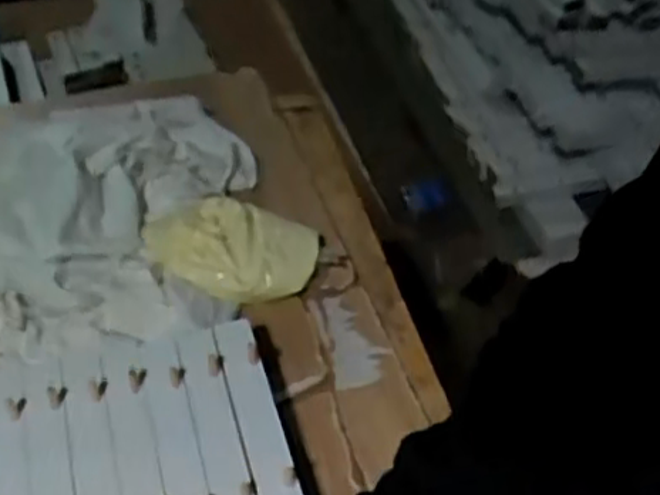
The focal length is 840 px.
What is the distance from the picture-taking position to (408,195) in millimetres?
2002

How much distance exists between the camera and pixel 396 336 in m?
0.67

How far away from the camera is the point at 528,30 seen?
158.5cm

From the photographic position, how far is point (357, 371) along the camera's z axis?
2.073ft

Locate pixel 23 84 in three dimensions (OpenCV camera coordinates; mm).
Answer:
(-676, -359, 1862)

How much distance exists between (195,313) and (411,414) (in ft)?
0.58

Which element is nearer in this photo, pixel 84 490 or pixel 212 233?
pixel 84 490

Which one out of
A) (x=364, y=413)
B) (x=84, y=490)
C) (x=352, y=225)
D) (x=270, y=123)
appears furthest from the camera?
(x=270, y=123)

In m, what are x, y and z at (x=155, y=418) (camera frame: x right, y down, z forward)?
(-0.112, 0.110, 0.540)

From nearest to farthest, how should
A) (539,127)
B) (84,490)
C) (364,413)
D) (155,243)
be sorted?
(84,490) < (364,413) < (155,243) < (539,127)

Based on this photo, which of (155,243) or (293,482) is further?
(155,243)

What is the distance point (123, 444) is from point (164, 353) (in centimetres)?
7.6

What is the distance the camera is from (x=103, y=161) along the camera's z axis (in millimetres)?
734

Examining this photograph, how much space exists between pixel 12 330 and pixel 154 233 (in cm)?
13.0

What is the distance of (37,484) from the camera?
1.667ft

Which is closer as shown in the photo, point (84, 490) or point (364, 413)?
point (84, 490)

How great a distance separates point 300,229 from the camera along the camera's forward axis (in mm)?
672

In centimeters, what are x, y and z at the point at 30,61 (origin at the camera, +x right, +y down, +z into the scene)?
(-66.4, -41.1, 187.4)

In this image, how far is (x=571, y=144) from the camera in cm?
170.4

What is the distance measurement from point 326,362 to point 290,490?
0.474 feet

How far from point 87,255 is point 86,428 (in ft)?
0.58

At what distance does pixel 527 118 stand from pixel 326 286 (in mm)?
1106

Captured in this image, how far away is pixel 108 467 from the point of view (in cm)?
51.4
